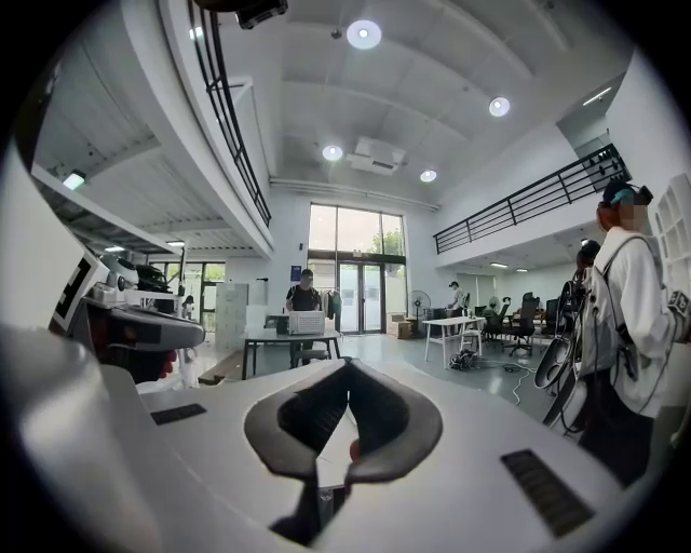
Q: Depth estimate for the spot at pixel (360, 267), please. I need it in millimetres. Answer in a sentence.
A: Measured from the camera, the spot at pixel (360, 267) is 5939 millimetres away.
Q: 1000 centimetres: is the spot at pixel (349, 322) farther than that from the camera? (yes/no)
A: no
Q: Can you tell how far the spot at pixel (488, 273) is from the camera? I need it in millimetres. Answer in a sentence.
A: In camera coordinates, the spot at pixel (488, 273) has a depth of 6675 millimetres.
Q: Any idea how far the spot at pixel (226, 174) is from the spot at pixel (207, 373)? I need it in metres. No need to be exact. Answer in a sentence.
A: The spot at pixel (226, 174) and the spot at pixel (207, 373) sit about 3.45 metres from each other.
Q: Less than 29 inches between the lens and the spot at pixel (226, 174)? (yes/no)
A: no
